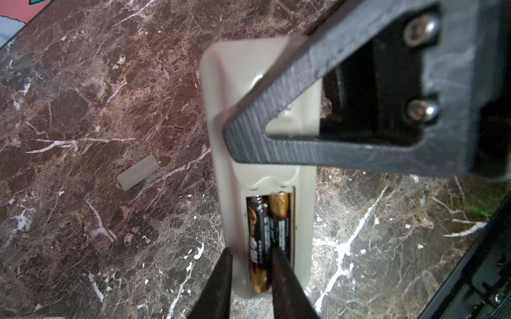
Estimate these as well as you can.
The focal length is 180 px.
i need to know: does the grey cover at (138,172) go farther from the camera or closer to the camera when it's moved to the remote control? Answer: Closer
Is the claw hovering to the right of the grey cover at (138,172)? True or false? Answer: True
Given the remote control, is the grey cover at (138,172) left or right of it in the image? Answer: Left
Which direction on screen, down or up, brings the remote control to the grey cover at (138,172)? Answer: Down
